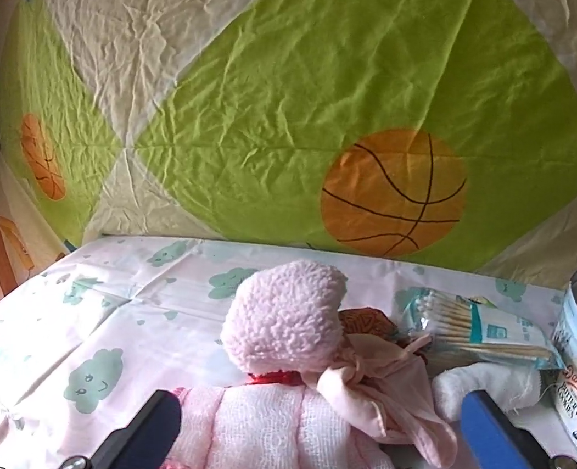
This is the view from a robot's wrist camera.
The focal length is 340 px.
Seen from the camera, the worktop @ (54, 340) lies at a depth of 25 cm.
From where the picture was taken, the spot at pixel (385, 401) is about 16 cm away.
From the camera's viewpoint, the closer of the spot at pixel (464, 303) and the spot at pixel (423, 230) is the spot at pixel (464, 303).
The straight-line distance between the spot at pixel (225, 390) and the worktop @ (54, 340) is 20 cm.
